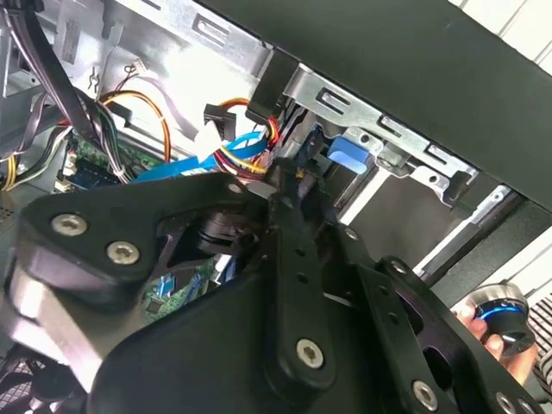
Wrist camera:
The picture puts the spot at pixel (122, 266) at a depth of 2.6 inches.
The spot at pixel (337, 175) is more remote from the camera than the spot at pixel (488, 31) by 2.0 inches.
When the spot at pixel (353, 255) and the spot at pixel (90, 357) are compared by camera distance, the farther is the spot at pixel (353, 255).
